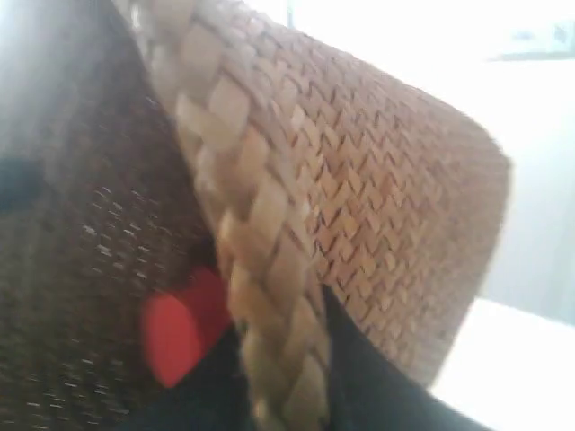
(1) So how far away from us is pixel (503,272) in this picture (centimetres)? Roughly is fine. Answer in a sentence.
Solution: Pixel (503,272) is at a depth of 77 cm.
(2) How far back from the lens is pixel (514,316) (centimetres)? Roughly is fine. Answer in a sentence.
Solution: Pixel (514,316) sits 72 cm from the camera.
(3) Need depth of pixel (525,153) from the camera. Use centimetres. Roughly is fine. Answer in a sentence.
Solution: In this image, the depth of pixel (525,153) is roughly 71 cm.
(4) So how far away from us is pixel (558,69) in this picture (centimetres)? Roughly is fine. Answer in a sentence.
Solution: From the viewpoint of this photo, pixel (558,69) is 65 cm away.
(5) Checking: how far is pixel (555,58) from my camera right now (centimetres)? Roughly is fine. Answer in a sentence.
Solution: Pixel (555,58) is at a depth of 65 cm.
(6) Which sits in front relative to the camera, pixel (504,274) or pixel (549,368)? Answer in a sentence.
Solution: Of the two, pixel (504,274) and pixel (549,368), the one nearest the camera is pixel (549,368).
